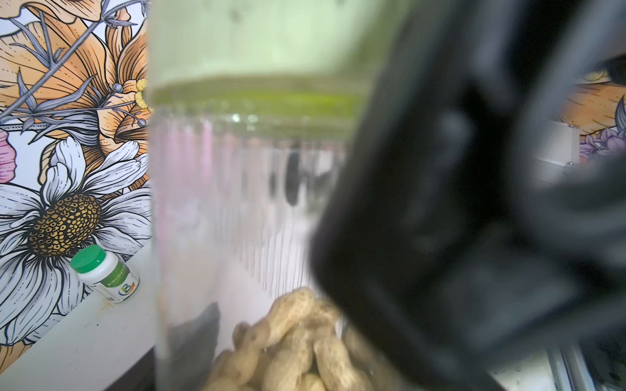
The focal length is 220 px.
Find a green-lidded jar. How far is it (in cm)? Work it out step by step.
Location: (101, 269)
Edges: (79, 251), (131, 295)
Size in pixels = sqrt((131 - 79)^2 + (295 - 251)^2) = 68 px
True size ≈ 10.7 cm
Depth = focal length * true size / size in pixels = 220 * 10.7 / 68 = 34.6 cm
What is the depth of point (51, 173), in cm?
34.0
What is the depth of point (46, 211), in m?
0.345
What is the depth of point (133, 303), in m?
0.392
